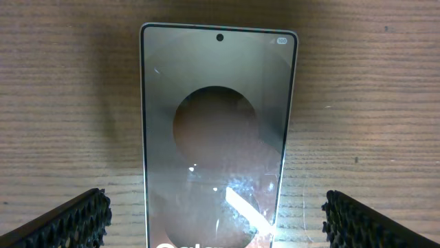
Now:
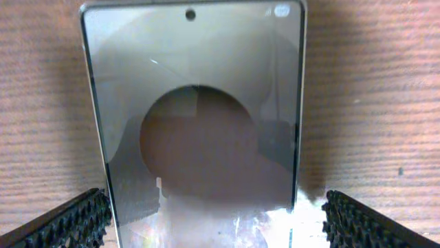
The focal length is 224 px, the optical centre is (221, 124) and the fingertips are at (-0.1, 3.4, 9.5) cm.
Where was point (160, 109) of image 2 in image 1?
[189, 104]
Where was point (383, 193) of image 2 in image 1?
[344, 175]
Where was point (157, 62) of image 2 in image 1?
[192, 68]
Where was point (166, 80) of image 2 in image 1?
[196, 81]
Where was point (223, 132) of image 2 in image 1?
[234, 121]
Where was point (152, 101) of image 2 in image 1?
[184, 97]
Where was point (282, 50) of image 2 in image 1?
[280, 67]
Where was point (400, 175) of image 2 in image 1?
[356, 162]
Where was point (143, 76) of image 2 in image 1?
[181, 77]
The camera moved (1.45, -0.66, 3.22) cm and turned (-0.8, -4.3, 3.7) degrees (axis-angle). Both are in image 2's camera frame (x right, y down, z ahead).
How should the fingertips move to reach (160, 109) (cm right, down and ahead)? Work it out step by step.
Match in image 1: (189, 104)
Lens distortion: small
Corrected for the turn = (189, 104) rotated by (0.8, 4.3, -3.7) degrees = (205, 103)
Disparity in x = 205 - 160 = 45 px
Pixels from centre = 205 - 221 = -16 px
Depth = (focal length * move right - pixels from centre * move ahead) / disparity = (224 * 1.45 - (-16) * 3.22) / 45 = (324.8 - (-51.52)) / 45 = 376.32 / 45 = 8.4 cm
Right of the camera = (x - centre x) * depth / focal length = (160 - 221) * 8.4 / 224 = -2.3 cm
Down from the camera = (y - centre y) * depth / focal length = (109 - 124) * 8.4 / 224 = -0.6 cm
Offset = (right, down, depth) - fingertips = (-2.3, -0.6, 8.4) - (-0.1, 3.4, 9.5) = (-2.2, -4.0, -1.1) cm
Would the fingertips close on that exact spot? no
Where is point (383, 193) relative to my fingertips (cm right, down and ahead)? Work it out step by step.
Match in image 1: (344, 175)
Lens distortion: small
Corrected for the turn = (344, 175) rotated by (0.8, 4.3, -3.7) degrees = (370, 165)
Disparity in y = 165 - 193 = -28 px
Pixels from centre = 165 - 124 = 41 px
Depth = (focal length * move down - pixels from centre * move ahead) / disparity = (224 * (-0.66) - 41 * 3.22) / (-28) = (-147.84 - 132.02) / (-28) = -279.86 / (-28) = 10.0 cm
Right of the camera = (x - centre x) * depth / focal length = (383 - 221) * 10.0 / 224 = 7.2 cm
Down from the camera = (y - centre y) * depth / focal length = (193 - 124) * 10.0 / 224 = 3.1 cm
Offset = (right, down, depth) - fingertips = (7.2, 3.1, 10.0) - (-0.1, 3.4, 9.5) = (7.3, -0.3, 0.5) cm
Would the fingertips close on that exact spot? no
